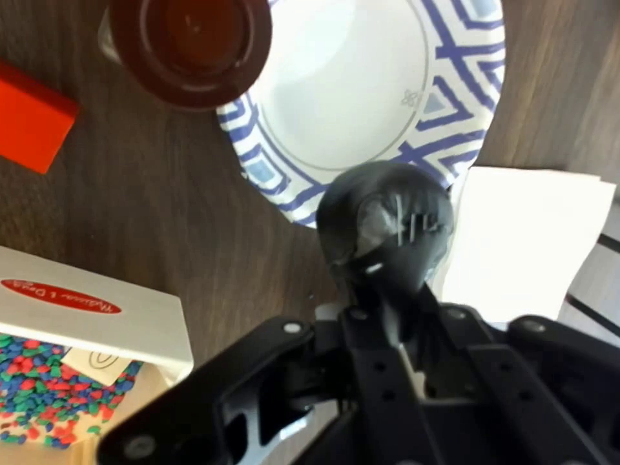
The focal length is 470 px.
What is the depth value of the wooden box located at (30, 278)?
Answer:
228 mm
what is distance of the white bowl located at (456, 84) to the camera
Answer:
252 mm
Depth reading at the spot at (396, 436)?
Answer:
76 mm
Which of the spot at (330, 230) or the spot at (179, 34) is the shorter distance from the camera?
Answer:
the spot at (179, 34)
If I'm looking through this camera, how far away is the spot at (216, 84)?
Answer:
133 mm
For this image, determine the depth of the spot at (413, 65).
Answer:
256 mm
